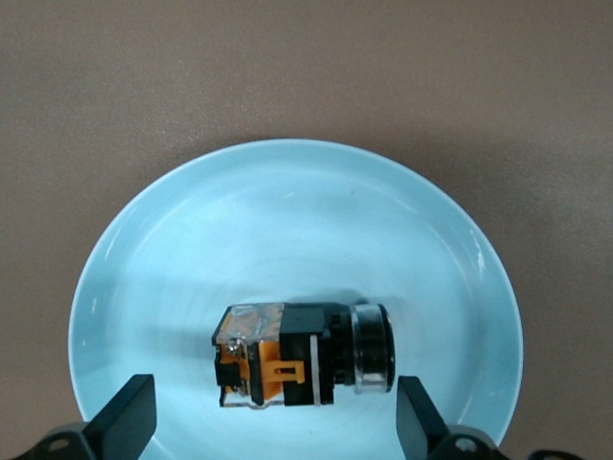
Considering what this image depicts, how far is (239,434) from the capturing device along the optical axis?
188mm

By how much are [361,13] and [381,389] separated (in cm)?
14.5

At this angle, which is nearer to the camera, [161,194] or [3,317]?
[161,194]

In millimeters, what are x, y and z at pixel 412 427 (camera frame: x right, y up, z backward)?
(34, -63, -129)

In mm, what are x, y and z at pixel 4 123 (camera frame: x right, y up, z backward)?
(-126, 45, -170)

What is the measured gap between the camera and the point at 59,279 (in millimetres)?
182

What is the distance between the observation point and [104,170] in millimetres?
173

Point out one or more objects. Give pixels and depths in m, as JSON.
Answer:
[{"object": "orange switch", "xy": [304, 353], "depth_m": 0.146}, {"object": "light blue plate", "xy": [293, 239], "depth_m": 0.170}]

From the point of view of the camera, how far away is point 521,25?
0.526ft

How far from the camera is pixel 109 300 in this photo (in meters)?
0.171

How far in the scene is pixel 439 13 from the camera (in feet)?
0.525

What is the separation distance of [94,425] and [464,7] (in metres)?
0.191

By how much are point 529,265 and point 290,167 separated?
11.1 cm

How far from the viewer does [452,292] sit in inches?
6.69

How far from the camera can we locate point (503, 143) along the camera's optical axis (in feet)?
0.551

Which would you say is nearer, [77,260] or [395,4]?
[395,4]

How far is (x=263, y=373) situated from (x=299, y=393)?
0.050ft

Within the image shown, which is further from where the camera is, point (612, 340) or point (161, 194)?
point (612, 340)
